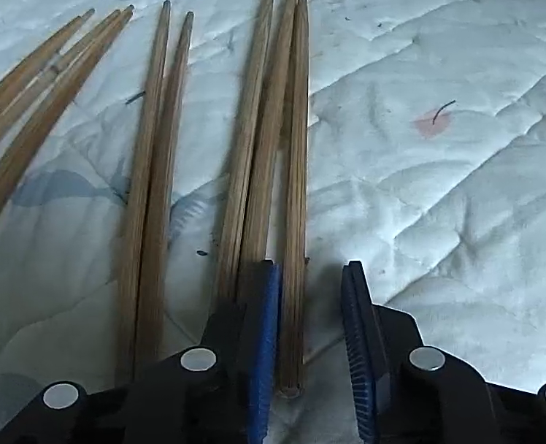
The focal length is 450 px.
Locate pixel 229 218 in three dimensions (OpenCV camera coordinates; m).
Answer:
(-0.014, -0.001, 0.145)

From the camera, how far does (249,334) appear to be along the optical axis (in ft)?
0.30

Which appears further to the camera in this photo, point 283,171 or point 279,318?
point 283,171

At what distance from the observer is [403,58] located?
195 millimetres

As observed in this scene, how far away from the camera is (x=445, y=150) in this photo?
6.12 inches

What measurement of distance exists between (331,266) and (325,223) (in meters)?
0.02

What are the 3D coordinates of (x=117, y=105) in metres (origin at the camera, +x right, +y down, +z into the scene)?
(-0.073, -0.052, 0.196)

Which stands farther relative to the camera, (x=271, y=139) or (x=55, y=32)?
(x=55, y=32)

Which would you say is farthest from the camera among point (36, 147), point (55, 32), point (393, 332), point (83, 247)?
point (55, 32)

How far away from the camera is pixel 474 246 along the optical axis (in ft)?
0.42

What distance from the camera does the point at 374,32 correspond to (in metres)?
0.21

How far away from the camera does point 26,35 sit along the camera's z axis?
0.27m

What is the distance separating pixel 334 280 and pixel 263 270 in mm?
23

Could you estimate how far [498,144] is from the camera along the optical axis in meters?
0.15

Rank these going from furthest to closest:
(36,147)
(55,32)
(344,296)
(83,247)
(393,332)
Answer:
(55,32), (36,147), (83,247), (344,296), (393,332)

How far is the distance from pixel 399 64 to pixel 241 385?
0.546 ft

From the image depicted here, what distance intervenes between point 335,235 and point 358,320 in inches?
1.78

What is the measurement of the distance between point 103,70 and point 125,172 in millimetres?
85

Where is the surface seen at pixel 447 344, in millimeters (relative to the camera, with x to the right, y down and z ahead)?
(46, 34, 112)

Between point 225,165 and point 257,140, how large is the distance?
0.050 feet

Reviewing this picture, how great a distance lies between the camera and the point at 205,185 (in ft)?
0.52

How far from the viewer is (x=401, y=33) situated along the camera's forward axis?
21.0 centimetres
